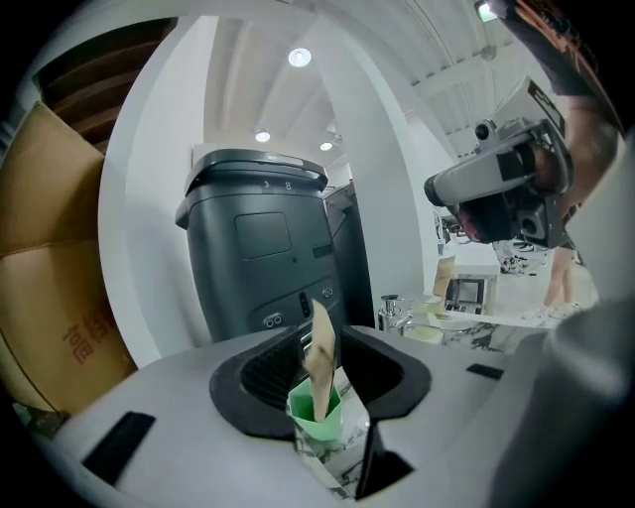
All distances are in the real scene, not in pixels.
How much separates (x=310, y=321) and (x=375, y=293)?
0.327 m

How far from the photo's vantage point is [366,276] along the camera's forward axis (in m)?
0.811

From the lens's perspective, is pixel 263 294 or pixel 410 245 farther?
pixel 410 245

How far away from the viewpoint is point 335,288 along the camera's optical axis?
0.604 m

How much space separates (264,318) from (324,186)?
557mm

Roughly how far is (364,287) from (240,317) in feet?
2.195

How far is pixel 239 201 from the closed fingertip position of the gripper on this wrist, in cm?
40.6

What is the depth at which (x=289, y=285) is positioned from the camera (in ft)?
1.496

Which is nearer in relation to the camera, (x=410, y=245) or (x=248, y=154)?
(x=248, y=154)

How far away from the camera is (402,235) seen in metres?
0.478

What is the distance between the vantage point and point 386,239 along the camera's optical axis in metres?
0.537

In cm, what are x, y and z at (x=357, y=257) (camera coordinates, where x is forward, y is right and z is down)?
(84.9, 23.1, 3.3)

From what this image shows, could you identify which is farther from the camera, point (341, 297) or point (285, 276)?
point (341, 297)

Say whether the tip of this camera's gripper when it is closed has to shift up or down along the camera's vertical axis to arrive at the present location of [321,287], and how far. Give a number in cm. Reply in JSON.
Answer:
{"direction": "down", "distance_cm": 7.8}

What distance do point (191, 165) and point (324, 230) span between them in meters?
1.405

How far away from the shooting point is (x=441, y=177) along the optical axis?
7.8 cm

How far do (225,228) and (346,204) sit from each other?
2.233 feet

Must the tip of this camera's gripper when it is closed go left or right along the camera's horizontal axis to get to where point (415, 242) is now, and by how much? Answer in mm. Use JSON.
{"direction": "right", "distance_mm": 312}

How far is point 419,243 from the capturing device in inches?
16.99

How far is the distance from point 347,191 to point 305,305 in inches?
26.57

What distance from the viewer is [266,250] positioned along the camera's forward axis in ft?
1.380

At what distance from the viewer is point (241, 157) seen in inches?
13.14

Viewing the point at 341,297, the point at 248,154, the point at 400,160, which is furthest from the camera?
the point at 341,297

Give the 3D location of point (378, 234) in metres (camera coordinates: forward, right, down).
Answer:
(0.564, 0.239, -0.068)

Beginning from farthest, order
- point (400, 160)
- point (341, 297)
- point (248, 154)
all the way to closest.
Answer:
point (341, 297) > point (400, 160) > point (248, 154)

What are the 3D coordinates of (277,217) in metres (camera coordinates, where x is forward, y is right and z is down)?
(0.450, -0.125, -0.106)

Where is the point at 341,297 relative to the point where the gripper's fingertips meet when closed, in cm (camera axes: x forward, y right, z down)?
(51.8, 9.6, 14.3)
